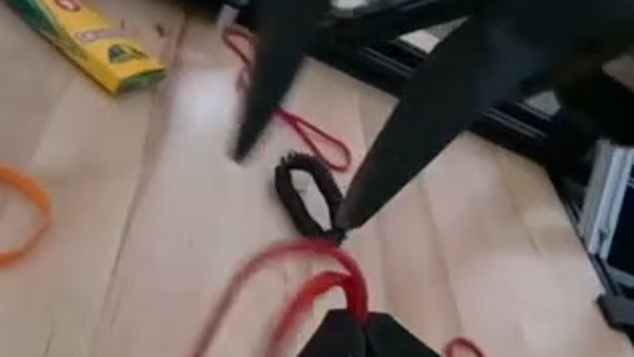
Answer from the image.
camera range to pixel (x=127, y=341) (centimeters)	24
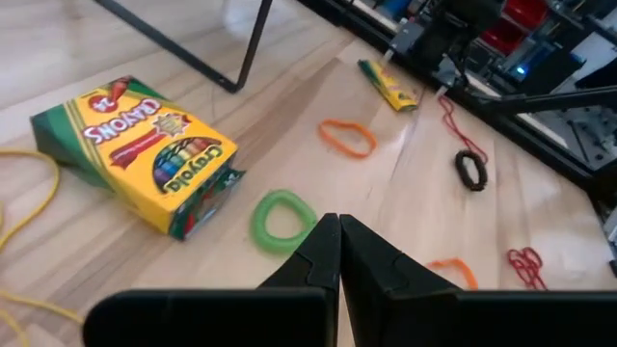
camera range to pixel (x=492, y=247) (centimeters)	32
